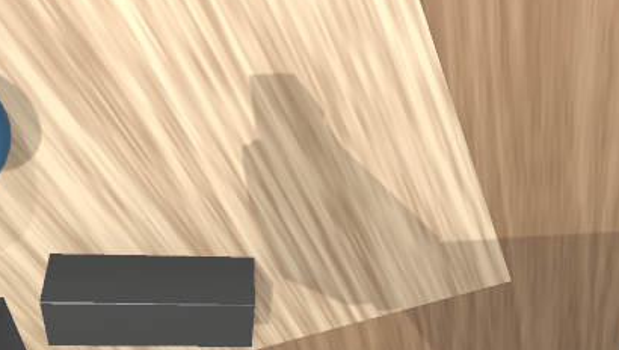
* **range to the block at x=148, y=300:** 13.1 in.
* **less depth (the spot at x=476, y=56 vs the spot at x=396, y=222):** The spot at x=476, y=56.
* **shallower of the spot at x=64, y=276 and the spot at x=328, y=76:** The spot at x=328, y=76.
